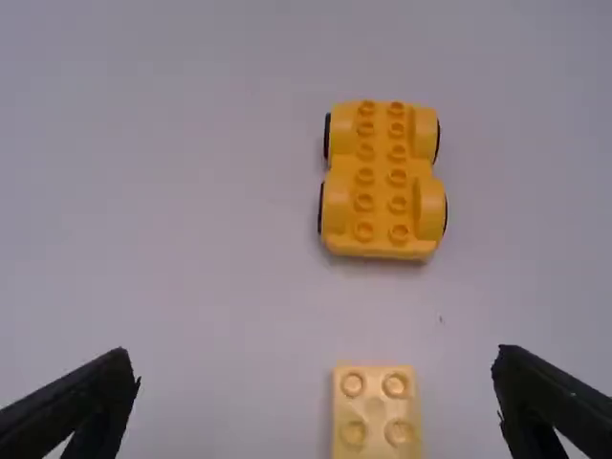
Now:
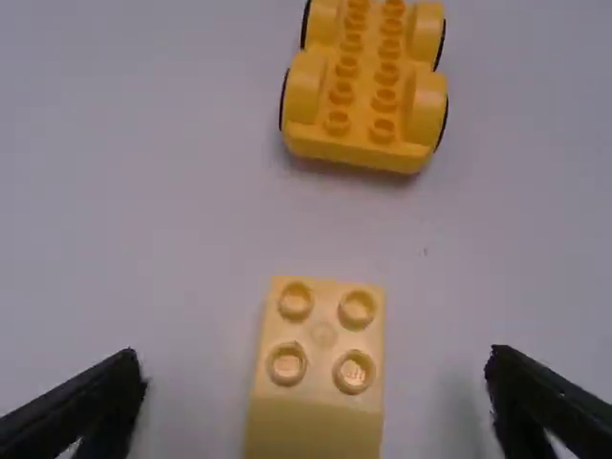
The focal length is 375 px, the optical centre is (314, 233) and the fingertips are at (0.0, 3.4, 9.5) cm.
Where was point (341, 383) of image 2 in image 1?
[393, 442]
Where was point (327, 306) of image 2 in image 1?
[375, 385]
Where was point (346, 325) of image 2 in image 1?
[390, 398]
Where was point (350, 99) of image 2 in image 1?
[371, 208]
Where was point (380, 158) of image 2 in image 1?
[399, 254]
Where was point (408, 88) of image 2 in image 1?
[415, 193]
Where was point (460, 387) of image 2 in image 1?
[478, 432]
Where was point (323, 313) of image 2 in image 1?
[373, 391]
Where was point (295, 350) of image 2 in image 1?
[358, 422]
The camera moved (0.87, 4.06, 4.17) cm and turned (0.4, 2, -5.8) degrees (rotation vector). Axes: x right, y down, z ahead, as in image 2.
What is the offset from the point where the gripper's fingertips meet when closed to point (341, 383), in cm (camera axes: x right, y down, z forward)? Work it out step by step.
Same point in image 1: (393, 442)
Lens distortion: small
Corrected for the turn = (393, 442) rotated by (-0.4, -2, 5.8) degrees = (358, 450)
Shift in y = 450 - 383 = 67 px
Pixels from centre = 450 - 233 = 217 px
Depth = (focal length * move down - pixels from centre * move ahead) / shift = (375 * 4.06 - 217 * 4.17) / 67 = (1522.5 - 904.89) / 67 = 617.61 / 67 = 9.2 cm
Right of the camera = (x - centre x) * depth / focal length = (341 - 314) * 9.2 / 375 = 0.7 cm
Down from the camera = (y - centre y) * depth / focal length = (383 - 233) * 9.2 / 375 = 3.7 cm
Offset = (right, down, depth) - fingertips = (0.7, 3.7, 9.2) - (0.0, 3.4, 9.5) = (0.7, 0.3, -0.3) cm
Between the fingers? yes
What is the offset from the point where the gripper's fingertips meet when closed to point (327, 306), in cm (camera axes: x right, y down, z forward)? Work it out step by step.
Same point in image 1: (375, 385)
Lens distortion: small
Corrected for the turn = (375, 385) rotated by (-0.4, -2, 5.8) degrees = (346, 392)
Shift in y = 392 - 306 = 86 px
Pixels from centre = 392 - 233 = 159 px
Depth = (focal length * move down - pixels from centre * move ahead) / shift = (375 * 4.06 - 159 * 4.17) / 86 = (1522.5 - 663.03) / 86 = 859.47 / 86 = 10.0 cm
Right of the camera = (x - centre x) * depth / focal length = (327 - 314) * 10.0 / 375 = 0.3 cm
Down from the camera = (y - centre y) * depth / focal length = (306 - 233) * 10.0 / 375 = 1.9 cm
Offset = (right, down, depth) - fingertips = (0.3, 1.9, 10.0) - (0.0, 3.4, 9.5) = (0.3, -1.5, 0.5) cm
Between the fingers? maybe
